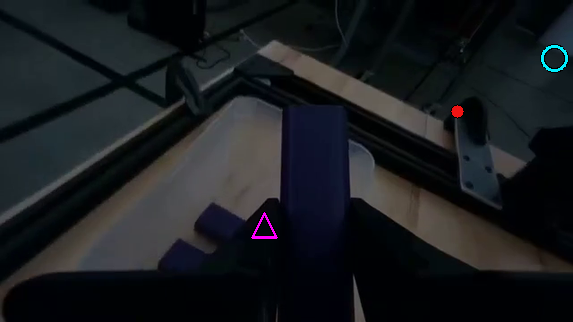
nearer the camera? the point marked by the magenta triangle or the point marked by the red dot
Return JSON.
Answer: {"answer": "point marked by the magenta triangle"}
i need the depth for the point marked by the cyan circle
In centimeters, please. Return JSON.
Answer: {"answer_cm": 404.4}
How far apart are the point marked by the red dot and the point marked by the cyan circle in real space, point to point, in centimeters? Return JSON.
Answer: {"answer_cm": 520.4}
